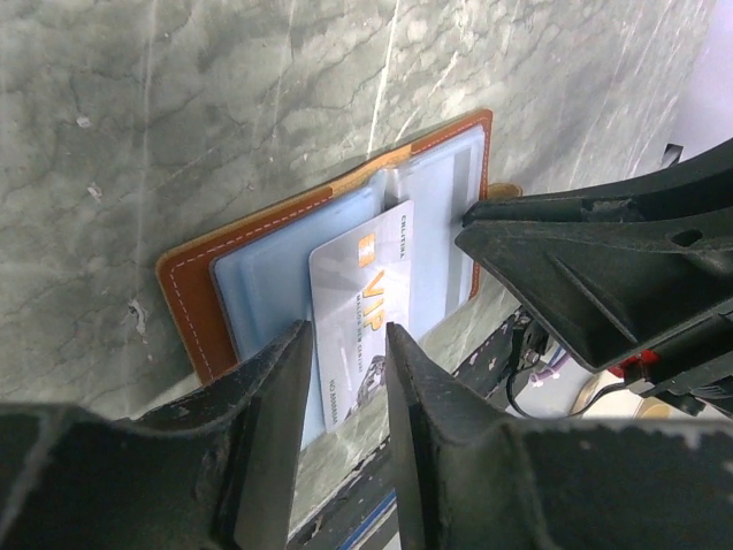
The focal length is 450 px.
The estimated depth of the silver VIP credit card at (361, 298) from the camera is seventeen centimetres.
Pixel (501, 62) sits twenty centimetres from the camera.
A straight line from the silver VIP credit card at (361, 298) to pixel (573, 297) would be nine centimetres long.
